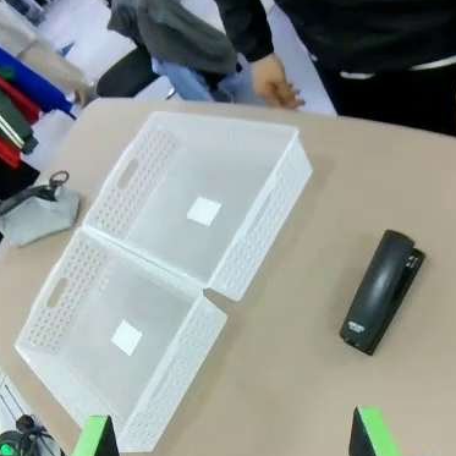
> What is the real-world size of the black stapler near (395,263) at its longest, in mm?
around 115 mm
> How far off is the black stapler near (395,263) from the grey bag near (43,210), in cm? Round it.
Best guess: 66 cm.
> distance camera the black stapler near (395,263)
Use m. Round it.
Around 0.39 m.
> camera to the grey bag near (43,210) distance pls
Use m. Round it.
0.79 m, roughly.
